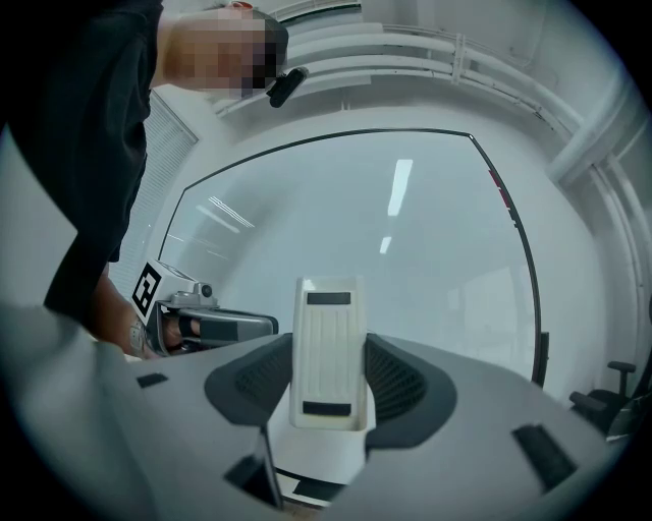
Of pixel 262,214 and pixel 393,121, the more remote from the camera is pixel 393,121.
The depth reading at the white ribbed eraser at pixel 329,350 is 0.11 metres.
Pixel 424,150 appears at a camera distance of 0.32 metres.
